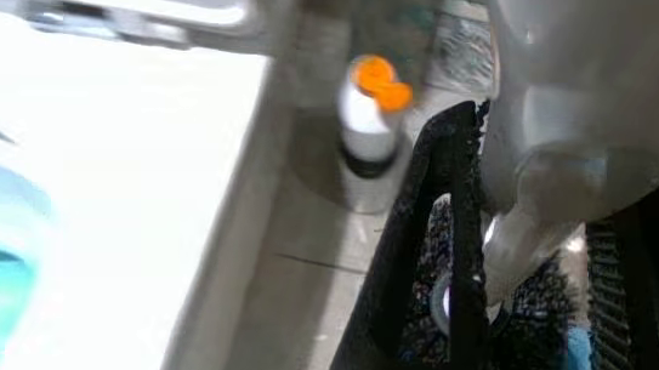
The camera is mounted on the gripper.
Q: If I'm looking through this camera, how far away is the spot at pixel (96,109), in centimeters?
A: Roughly 48.8 cm from the viewpoint.
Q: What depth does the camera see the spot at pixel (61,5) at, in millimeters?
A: It's roughly 479 mm from the lens.
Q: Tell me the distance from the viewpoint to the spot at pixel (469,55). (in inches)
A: It's about 37.9 in away.
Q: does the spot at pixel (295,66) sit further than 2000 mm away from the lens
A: nope
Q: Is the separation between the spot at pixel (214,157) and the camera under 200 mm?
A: nope
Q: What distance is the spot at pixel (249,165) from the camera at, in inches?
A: Roughly 19.4 in.
